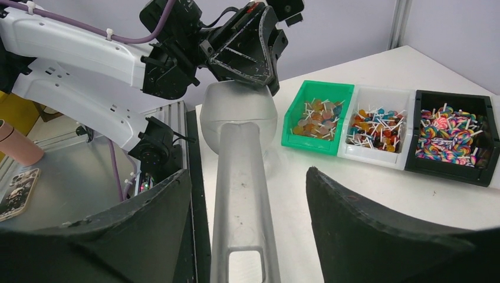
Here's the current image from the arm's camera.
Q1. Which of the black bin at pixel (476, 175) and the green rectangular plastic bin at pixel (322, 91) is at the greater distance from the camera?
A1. green rectangular plastic bin

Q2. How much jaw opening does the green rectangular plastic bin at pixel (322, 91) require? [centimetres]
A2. 11.8

